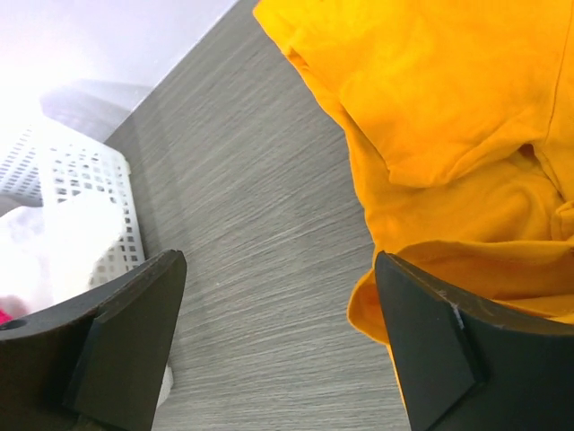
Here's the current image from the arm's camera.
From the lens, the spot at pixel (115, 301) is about 9.1 centimetres away.
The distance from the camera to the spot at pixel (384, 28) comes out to 19.9 centimetres.
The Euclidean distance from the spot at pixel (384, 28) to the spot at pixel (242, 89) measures 14.0 centimetres.
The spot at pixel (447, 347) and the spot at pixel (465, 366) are 0.9 centimetres apart.
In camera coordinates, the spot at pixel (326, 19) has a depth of 22.6 centimetres.
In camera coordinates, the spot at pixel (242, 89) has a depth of 30.3 centimetres.
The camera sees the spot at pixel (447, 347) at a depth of 8.6 centimetres.
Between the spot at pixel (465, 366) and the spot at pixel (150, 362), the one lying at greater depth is the spot at pixel (150, 362).
